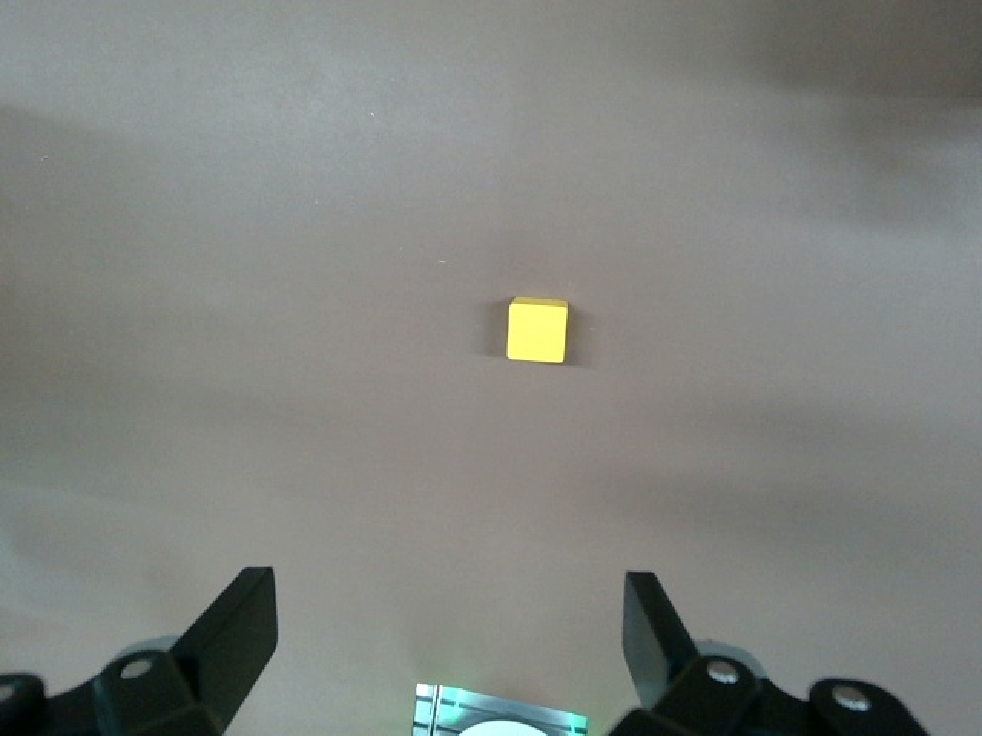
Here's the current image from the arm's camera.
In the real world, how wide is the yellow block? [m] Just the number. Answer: 0.050
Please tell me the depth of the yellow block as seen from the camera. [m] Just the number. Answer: 0.522
